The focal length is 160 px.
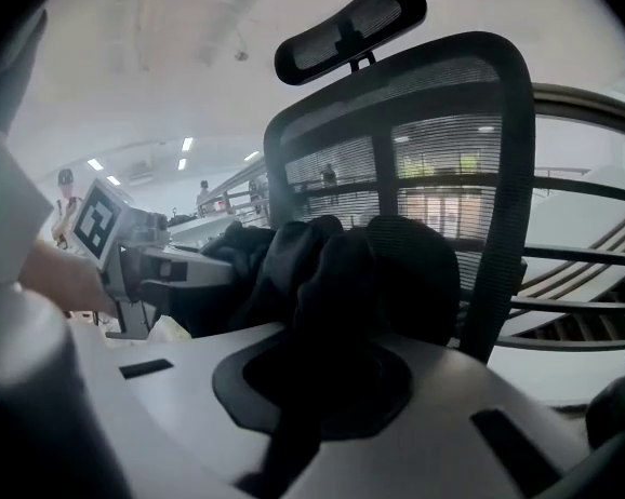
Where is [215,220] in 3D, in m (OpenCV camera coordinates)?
(-0.491, -0.139, 0.757)

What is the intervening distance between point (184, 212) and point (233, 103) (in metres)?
3.727

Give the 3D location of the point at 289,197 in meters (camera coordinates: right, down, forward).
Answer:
(-0.060, -0.132, 0.397)

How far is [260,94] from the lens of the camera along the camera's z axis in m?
2.577

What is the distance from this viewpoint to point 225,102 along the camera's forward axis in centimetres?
227.4

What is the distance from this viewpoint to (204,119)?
2229 mm

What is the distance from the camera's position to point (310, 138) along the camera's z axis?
1.046 ft

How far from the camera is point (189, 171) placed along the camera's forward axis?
4.599 meters

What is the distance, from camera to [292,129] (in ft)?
1.108

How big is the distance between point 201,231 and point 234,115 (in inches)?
133.95

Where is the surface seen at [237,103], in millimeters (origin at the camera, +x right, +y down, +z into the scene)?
(-1582, -2932, 2431)

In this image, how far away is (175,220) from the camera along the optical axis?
183.1cm

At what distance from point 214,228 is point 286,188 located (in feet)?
1.847

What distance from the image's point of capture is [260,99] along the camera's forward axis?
266.1cm

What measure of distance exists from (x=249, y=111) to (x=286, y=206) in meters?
3.880

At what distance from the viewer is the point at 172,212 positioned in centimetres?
428.0
